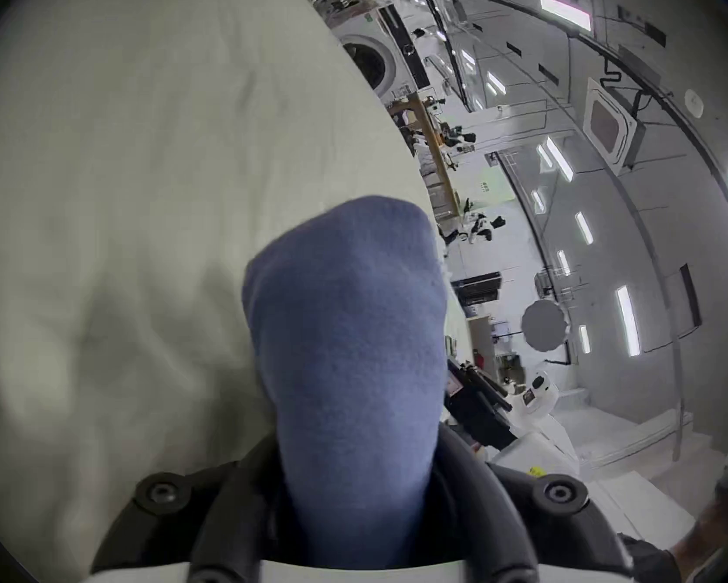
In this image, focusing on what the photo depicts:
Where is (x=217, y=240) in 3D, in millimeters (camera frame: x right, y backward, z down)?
(-93, -138, -32)

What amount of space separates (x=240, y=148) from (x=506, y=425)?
33.6cm

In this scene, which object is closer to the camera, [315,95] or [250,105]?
[250,105]

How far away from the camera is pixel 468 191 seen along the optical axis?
497.7cm

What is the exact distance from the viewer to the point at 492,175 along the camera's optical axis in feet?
16.000

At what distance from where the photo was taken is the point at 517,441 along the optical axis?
0.180 m

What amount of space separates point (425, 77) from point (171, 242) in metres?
1.642

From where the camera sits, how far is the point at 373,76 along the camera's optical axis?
3.621 ft

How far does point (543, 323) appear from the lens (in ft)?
10.515

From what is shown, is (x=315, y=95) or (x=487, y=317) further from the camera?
(x=487, y=317)

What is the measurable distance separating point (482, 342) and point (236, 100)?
4035mm

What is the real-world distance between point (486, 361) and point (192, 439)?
3982 millimetres

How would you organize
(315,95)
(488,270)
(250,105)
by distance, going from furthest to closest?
(488,270) → (315,95) → (250,105)

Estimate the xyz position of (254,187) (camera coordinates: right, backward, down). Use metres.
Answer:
(-0.086, -0.172, -0.082)

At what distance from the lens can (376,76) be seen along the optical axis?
1099mm

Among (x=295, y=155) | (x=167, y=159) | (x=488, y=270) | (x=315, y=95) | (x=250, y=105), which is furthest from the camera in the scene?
(x=488, y=270)

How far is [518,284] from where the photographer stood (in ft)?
22.589

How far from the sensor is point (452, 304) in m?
2.236

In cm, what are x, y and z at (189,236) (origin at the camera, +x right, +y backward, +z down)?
(-10.2, -11.9, -3.1)

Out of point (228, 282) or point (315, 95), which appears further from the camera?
point (315, 95)

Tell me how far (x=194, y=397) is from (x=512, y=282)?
840.5cm

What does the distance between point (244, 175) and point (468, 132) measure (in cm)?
741.9

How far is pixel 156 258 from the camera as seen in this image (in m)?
0.099
